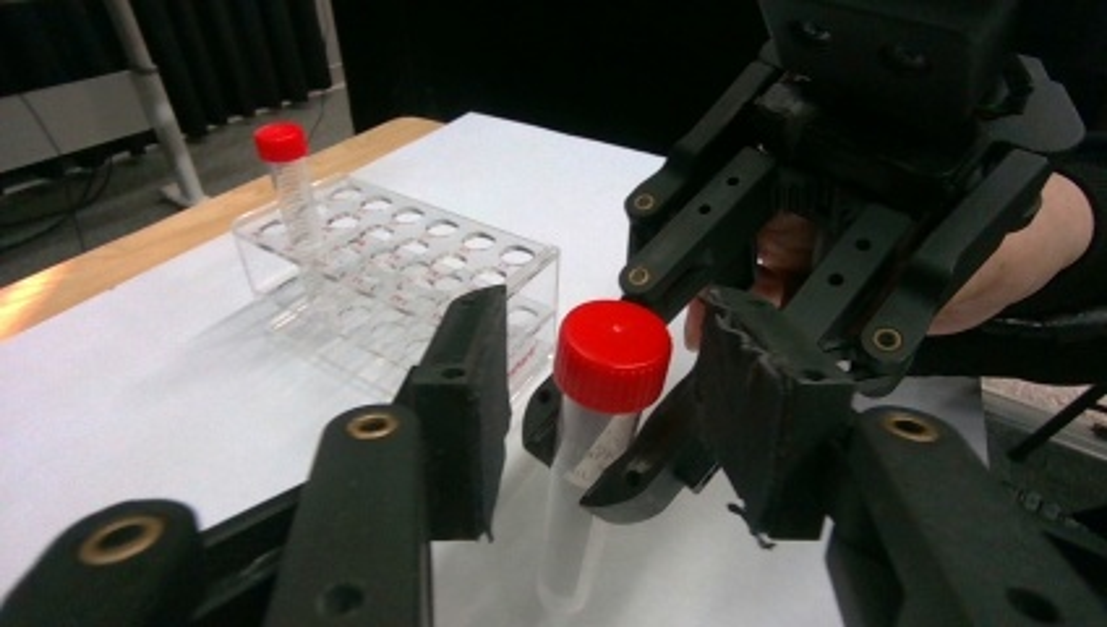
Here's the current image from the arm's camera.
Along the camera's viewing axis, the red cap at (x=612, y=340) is 10 cm out.
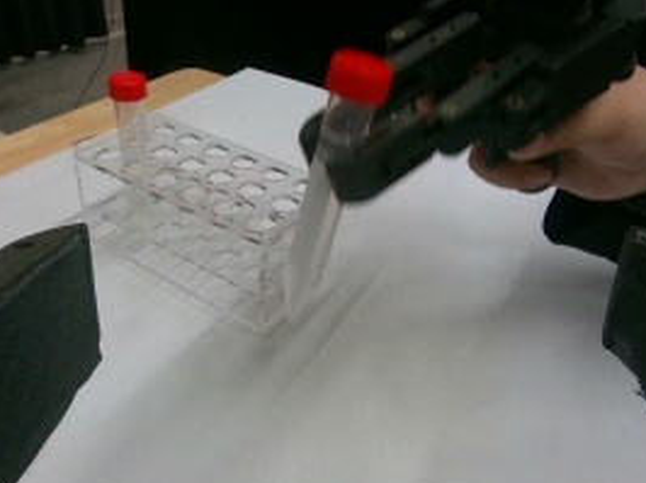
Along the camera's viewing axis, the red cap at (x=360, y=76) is 17 cm out.
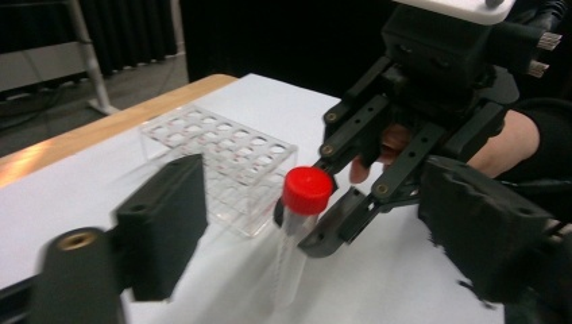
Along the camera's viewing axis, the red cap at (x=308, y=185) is 13 cm out.
